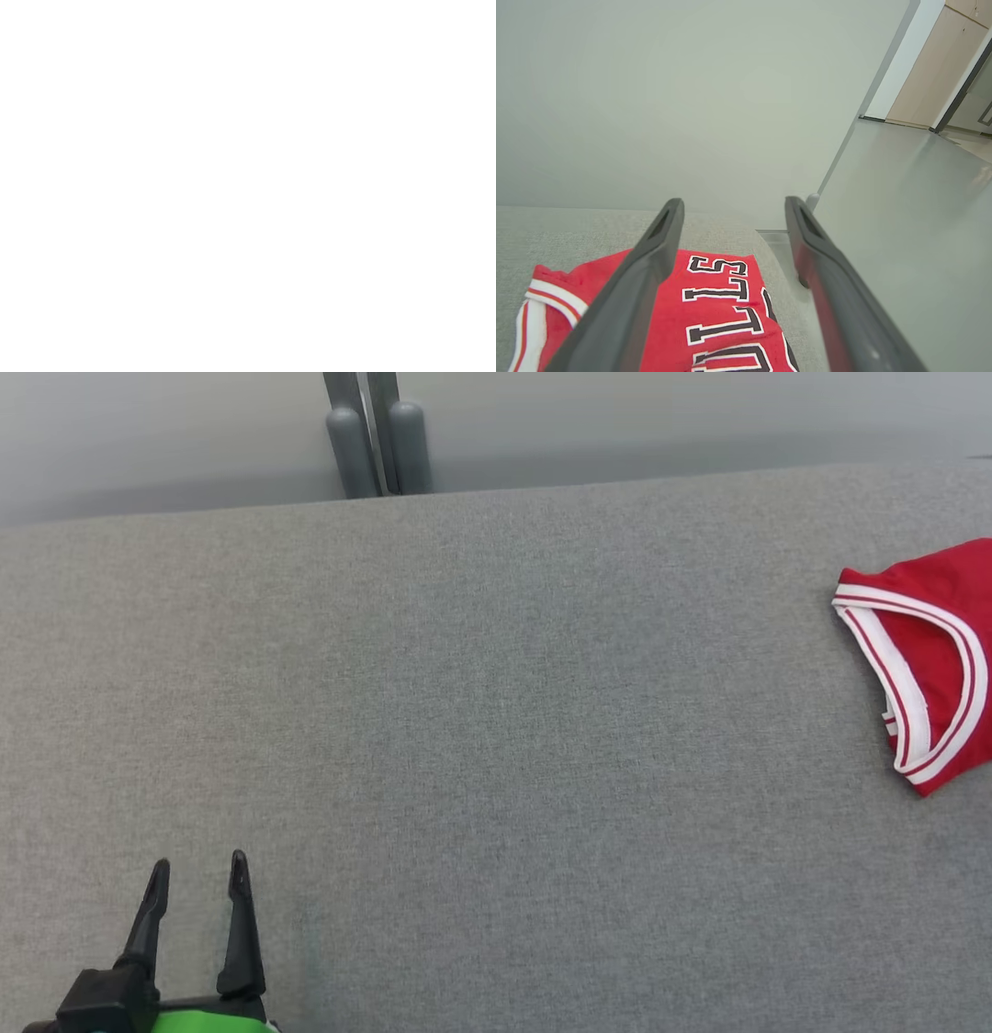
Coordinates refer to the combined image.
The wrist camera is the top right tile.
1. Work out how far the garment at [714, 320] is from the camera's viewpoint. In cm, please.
roughly 23.6 cm
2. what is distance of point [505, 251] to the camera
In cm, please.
roughly 25.8 cm
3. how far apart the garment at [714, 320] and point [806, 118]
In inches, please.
roughly 22.7 in
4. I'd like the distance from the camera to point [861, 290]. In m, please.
roughly 0.068 m
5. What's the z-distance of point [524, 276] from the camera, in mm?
roughly 241 mm
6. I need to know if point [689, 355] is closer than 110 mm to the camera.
no
